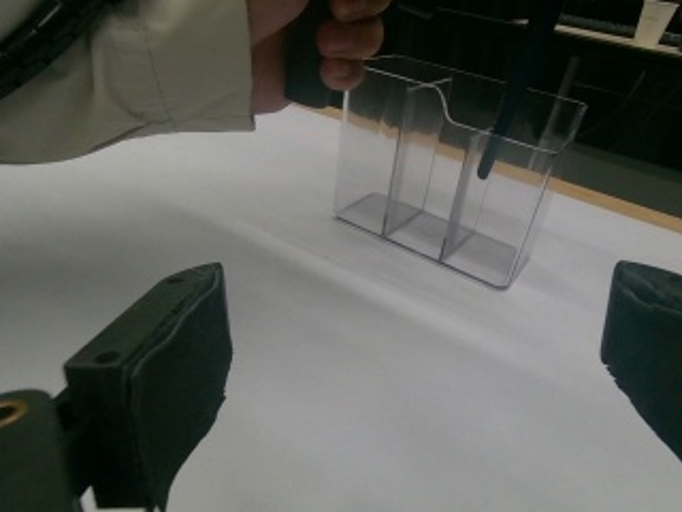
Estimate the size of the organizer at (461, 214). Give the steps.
Actual size ≈ 12.7 cm
Edge pixels: (343, 120), (548, 199)
Apparent size = √((548 - 343)² + (199 - 120)²) = 220 px
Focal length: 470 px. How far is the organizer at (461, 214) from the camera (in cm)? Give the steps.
Distance from the camera = focal length · actual size / apparent size = 470 · 12.7 / 220 = 27.1 cm
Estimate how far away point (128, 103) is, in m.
0.209
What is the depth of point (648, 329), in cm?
8.0
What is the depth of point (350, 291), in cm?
25.3
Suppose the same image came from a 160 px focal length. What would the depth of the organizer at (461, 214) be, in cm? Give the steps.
Distance from the camera = focal length · actual size / apparent size = 160 · 12.7 / 220 = 9.2 cm
